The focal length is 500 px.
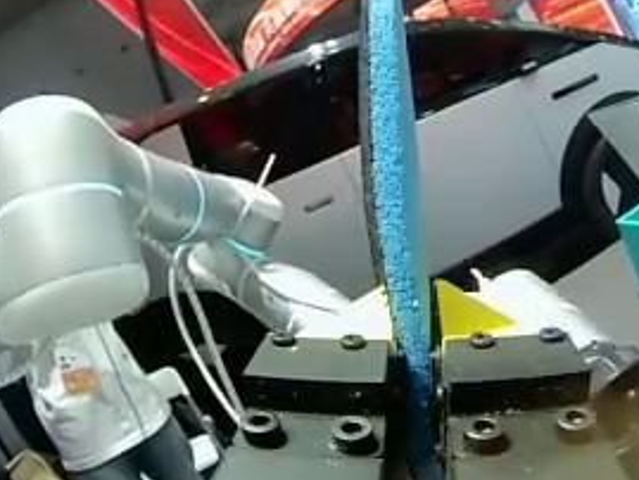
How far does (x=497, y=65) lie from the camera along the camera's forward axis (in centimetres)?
257.4

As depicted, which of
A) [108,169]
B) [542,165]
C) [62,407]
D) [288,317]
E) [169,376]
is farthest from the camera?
[542,165]

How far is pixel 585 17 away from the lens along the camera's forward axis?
5803mm

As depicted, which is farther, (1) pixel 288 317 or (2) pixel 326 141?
(2) pixel 326 141

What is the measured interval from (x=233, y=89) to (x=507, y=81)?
1.56 metres

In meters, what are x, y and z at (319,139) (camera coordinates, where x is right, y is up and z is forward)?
(-0.003, 0.555, 2.751)

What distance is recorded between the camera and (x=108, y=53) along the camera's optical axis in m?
5.75

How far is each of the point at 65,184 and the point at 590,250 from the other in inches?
112.16

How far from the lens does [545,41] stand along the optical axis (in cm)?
254.8

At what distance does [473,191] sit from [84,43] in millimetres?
5427

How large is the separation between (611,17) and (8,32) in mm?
8574

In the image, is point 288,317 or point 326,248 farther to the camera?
point 326,248

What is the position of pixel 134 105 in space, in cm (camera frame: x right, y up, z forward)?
(-236.5, 152.9, 588.1)

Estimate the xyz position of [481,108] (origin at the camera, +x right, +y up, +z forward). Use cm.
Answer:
(87.2, 70.4, 256.1)

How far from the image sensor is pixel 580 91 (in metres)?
2.52

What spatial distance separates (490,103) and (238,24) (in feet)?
17.83

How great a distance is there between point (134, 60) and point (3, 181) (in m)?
6.15

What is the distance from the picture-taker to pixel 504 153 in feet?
8.46

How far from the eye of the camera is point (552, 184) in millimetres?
2587

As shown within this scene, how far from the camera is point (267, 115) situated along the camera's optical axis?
2.75 m

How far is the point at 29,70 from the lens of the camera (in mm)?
5658

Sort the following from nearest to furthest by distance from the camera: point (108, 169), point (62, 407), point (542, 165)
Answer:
1. point (108, 169)
2. point (62, 407)
3. point (542, 165)
